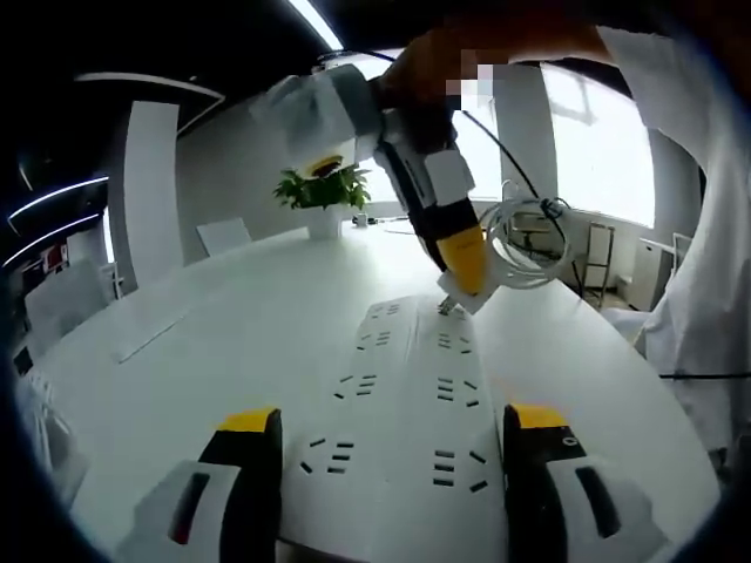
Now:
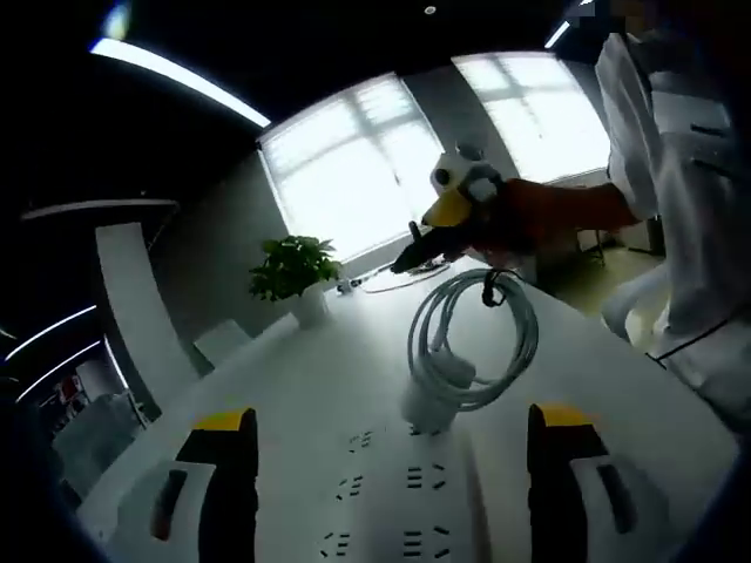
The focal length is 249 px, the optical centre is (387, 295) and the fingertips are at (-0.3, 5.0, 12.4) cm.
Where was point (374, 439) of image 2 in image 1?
[391, 339]
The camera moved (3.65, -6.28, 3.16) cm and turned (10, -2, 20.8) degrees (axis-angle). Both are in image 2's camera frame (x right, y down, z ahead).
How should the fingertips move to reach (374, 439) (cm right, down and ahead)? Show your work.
Same point in image 1: (391, 339)
Lens distortion: too large to triangulate
Estimated depth ≈ 16.8 cm
Right of the camera ≈ -0.9 cm
Down from the camera ≈ 11.1 cm
Offset = (right, down, depth) - fingertips = (-0.9, 11.1, 16.8) - (-0.3, 5.0, 12.4) = (-0.6, 6.1, 4.4) cm
Would the fingertips close on that exact spot? no
